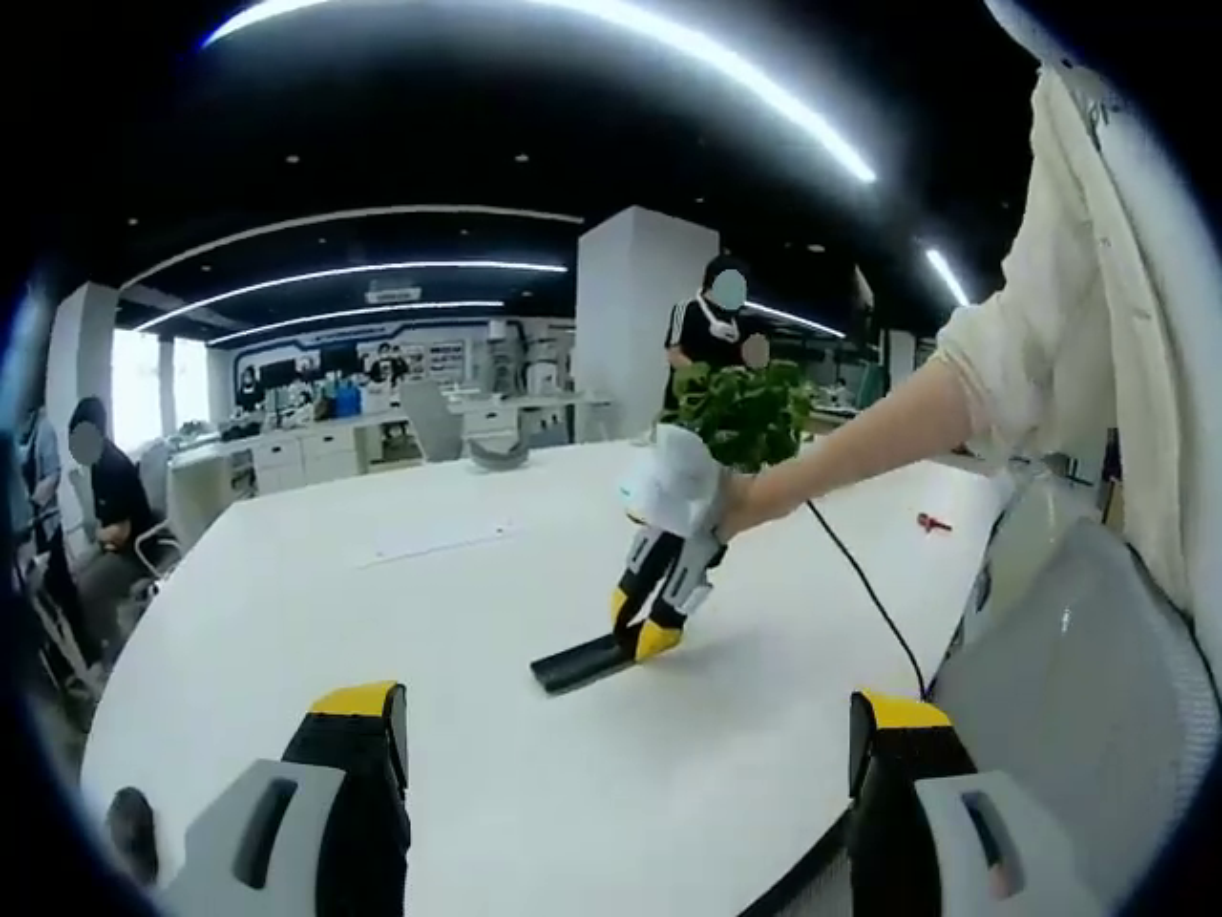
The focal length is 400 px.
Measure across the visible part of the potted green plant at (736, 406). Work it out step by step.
Actual size ≈ 30.7 cm
Opposite edges: (675, 386), (804, 429)
Apparent size = √((804 − 675)² + (429 − 386)²) = 136 px
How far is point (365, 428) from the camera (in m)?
2.294
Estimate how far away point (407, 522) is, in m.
0.635
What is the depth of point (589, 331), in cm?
317.4
